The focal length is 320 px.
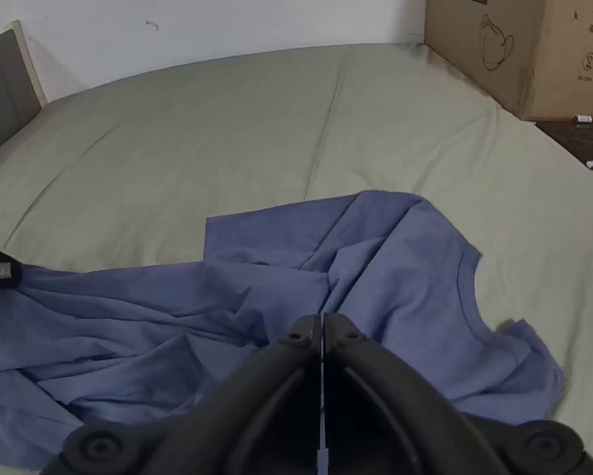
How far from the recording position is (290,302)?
0.266 metres

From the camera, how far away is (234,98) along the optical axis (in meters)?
0.631

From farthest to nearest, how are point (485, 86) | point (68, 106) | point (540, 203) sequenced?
point (68, 106) → point (485, 86) → point (540, 203)

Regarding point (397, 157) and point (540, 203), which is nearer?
point (540, 203)

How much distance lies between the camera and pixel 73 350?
0.796 feet

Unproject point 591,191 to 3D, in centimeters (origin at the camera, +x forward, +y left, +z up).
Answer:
(32.4, -42.9, 4.7)

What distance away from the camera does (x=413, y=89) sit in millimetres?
587

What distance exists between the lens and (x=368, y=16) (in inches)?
32.87

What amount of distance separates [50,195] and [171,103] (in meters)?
0.356

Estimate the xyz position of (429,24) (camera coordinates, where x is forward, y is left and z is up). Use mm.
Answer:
(798, -428, 677)

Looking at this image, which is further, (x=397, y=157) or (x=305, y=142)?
(x=305, y=142)

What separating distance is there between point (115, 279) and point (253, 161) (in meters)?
0.254

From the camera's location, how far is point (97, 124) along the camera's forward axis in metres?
0.651

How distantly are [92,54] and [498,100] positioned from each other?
1.290 metres

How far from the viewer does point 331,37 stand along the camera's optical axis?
889 mm

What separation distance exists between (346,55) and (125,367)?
34.71 inches

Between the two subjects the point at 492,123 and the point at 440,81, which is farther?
the point at 440,81

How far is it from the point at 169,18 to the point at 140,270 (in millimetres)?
941

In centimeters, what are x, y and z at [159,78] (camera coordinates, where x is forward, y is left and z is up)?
(83.3, 43.1, 47.0)

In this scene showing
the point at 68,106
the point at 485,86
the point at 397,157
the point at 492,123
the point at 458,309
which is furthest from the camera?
the point at 68,106

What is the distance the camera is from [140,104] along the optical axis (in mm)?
696

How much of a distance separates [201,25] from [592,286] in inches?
45.22

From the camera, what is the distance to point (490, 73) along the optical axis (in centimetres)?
55.0
